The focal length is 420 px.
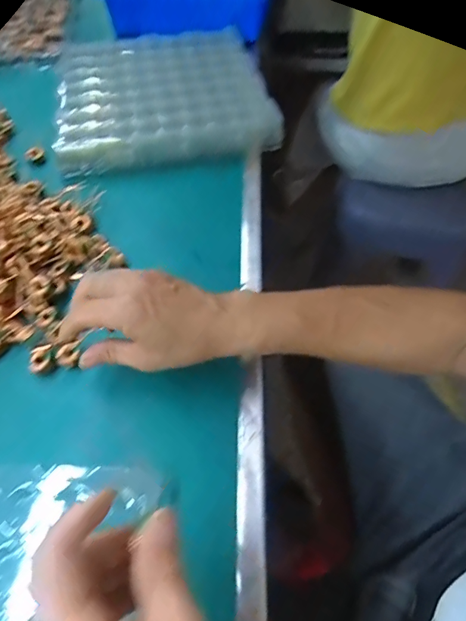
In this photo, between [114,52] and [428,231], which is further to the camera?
[428,231]

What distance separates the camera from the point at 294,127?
1.053 m

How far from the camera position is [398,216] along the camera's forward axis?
2.750ft

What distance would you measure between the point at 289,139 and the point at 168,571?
1083 mm

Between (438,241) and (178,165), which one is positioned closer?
(178,165)

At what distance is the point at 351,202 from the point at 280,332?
61.1 centimetres

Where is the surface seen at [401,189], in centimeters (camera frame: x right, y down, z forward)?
(35.5, -25.4, 88.4)

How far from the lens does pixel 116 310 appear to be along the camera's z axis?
12.10 inches

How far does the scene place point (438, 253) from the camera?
0.890 m

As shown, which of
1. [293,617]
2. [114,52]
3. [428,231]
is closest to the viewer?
[293,617]

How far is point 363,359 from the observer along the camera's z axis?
1.237 feet

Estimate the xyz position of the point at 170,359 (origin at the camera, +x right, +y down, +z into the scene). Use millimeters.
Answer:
(-49, 38, 326)

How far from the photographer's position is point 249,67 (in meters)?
0.617

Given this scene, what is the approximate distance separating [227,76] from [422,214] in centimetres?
44.1

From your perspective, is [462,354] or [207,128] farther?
[207,128]

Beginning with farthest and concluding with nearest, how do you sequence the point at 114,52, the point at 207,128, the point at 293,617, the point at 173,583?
the point at 114,52
the point at 207,128
the point at 293,617
the point at 173,583

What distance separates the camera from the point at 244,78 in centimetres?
60.6

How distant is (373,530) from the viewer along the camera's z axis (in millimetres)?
452

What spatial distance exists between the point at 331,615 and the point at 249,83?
0.672 metres

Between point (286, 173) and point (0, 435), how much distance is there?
108.7 cm

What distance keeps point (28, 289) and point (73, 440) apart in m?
0.150

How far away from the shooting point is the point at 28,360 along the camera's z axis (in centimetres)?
38.3

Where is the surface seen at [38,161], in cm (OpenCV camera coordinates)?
(-24.9, -19.0, 53.6)
